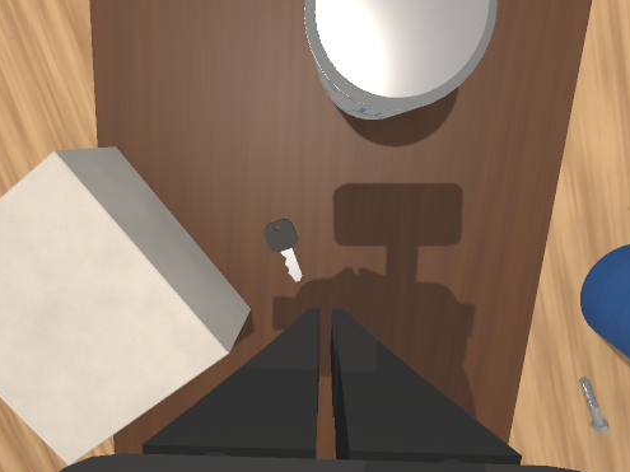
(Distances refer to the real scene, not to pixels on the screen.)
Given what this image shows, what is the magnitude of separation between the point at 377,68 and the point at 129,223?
0.158 m

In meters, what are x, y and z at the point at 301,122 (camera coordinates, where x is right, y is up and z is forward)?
(-0.008, 0.070, 0.280)

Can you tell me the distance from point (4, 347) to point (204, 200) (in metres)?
0.139

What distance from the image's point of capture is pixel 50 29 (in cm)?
27.6

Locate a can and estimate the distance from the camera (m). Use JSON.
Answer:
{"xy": [397, 19], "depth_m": 0.152}

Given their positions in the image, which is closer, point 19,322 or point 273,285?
point 19,322

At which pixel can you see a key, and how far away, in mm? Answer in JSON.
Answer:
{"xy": [284, 244], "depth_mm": 295}

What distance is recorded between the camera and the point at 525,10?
0.851 ft

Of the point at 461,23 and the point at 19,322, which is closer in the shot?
the point at 461,23

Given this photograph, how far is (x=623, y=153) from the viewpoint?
27.5 centimetres

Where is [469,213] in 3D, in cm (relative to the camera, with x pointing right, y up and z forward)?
(9.9, 1.5, 28.7)

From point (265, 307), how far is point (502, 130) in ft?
0.625

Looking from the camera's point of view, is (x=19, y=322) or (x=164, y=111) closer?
(x=19, y=322)

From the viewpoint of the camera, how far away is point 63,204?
9.08 inches

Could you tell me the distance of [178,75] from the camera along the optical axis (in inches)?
10.92

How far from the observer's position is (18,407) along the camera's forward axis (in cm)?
25.9

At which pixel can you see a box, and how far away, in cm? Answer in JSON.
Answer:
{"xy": [79, 299], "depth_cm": 24.2}

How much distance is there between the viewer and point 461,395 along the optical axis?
31.6 centimetres

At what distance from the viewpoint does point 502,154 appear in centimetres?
27.8

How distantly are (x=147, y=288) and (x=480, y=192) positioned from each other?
207 mm

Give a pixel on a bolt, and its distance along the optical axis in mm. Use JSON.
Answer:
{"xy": [593, 407], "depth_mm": 306}
